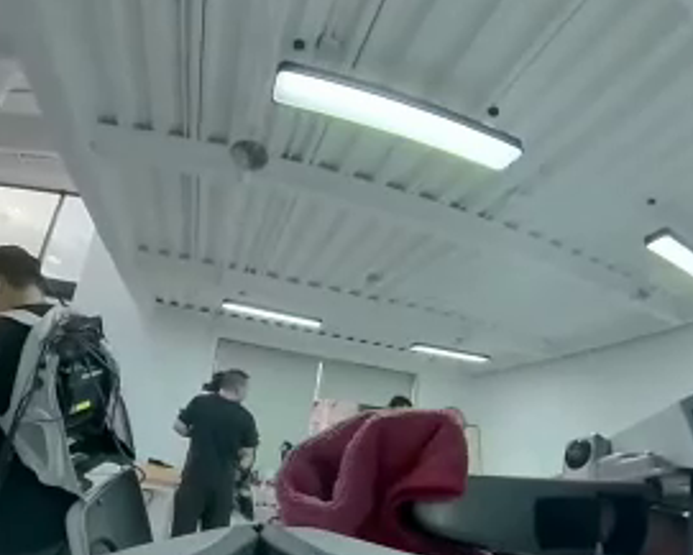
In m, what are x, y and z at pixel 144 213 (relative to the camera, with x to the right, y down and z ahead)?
(-1.806, -0.637, 3.214)

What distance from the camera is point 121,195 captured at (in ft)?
9.49

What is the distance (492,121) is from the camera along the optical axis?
84.82 inches

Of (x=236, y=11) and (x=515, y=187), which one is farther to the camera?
(x=515, y=187)

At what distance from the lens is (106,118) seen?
216.4 centimetres

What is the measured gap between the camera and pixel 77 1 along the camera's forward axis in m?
1.41

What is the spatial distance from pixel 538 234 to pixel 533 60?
1638mm

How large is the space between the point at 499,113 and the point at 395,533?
7.729ft

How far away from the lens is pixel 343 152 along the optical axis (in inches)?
98.46

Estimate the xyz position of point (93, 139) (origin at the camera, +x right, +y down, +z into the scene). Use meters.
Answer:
(-1.598, -0.975, 2.153)

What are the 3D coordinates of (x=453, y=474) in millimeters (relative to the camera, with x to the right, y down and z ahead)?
(39, 66, 123)

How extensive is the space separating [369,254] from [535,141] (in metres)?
1.80

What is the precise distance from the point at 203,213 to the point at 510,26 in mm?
2588

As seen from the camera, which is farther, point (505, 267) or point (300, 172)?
point (505, 267)

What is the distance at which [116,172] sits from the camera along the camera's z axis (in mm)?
2626

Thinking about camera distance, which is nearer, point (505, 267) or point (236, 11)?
point (236, 11)

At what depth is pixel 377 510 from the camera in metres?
0.13

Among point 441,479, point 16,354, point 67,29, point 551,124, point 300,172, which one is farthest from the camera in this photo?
point 300,172

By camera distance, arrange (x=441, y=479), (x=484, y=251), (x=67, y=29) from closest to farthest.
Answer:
(x=441, y=479) → (x=67, y=29) → (x=484, y=251)

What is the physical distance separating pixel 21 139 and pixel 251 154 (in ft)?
18.31

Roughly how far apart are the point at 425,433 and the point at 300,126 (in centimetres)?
239.7

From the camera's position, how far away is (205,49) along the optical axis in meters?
1.79

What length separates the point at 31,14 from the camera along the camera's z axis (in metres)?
1.19
